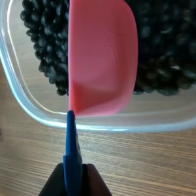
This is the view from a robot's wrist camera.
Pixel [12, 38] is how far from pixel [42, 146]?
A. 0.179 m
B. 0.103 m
A.
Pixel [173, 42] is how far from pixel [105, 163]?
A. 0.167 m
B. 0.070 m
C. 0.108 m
A.
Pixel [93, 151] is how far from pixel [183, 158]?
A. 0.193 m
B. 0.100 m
B.
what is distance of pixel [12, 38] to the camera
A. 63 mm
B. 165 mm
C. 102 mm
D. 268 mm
B.
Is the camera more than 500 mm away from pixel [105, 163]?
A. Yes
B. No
B.
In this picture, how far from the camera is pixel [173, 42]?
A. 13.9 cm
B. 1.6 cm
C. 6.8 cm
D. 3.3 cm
A.
